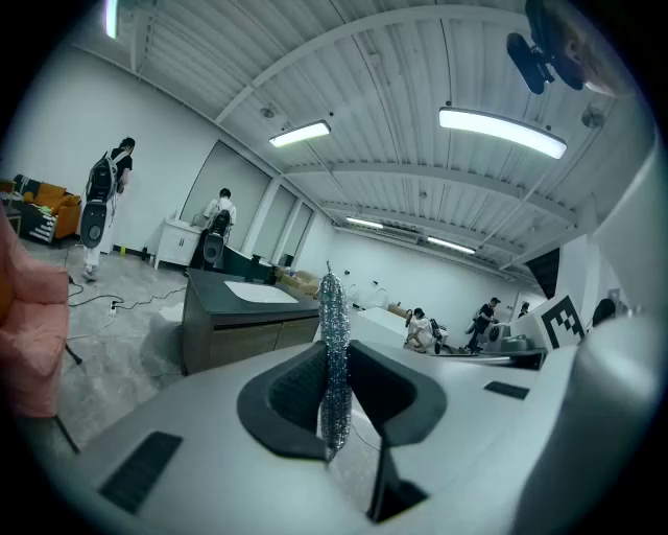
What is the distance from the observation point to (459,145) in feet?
4.112

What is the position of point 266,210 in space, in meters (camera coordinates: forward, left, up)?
(3.511, 1.633, 1.361)

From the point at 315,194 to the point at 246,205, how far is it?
1.990 metres

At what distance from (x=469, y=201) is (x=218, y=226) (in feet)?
13.122

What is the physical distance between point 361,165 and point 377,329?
2.555 metres

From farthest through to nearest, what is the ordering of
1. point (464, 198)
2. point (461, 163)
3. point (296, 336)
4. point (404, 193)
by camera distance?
point (404, 193), point (464, 198), point (461, 163), point (296, 336)

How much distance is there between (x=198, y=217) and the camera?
2291mm

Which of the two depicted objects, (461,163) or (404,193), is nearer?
(461,163)

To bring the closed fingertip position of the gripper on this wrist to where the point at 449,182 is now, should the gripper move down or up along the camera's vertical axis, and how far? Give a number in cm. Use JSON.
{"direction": "up", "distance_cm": 119.8}

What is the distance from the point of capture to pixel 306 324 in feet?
3.158

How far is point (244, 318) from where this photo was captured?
1.855ft

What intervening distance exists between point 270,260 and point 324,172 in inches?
105.65

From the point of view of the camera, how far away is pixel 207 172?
7.358 feet

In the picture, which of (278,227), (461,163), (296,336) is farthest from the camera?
(278,227)

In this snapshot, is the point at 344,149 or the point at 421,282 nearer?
the point at 344,149

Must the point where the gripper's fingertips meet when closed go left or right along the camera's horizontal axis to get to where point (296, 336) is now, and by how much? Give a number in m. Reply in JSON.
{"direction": "left", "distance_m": 0.242}

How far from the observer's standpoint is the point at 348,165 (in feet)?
8.104

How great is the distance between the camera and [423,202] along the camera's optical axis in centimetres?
271.7

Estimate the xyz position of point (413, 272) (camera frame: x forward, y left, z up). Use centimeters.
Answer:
(442.3, -236.6, -15.6)

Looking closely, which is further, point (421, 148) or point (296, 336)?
point (421, 148)

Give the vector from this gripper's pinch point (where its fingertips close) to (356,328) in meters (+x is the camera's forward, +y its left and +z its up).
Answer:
(2.011, -0.299, -0.813)

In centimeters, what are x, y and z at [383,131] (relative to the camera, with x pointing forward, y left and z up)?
(157.8, -61.6, 171.3)

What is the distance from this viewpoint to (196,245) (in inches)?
83.77

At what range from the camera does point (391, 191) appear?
2.865 meters

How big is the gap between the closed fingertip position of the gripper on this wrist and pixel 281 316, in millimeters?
712

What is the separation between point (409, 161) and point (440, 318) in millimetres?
4096

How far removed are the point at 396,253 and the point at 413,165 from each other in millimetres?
3072
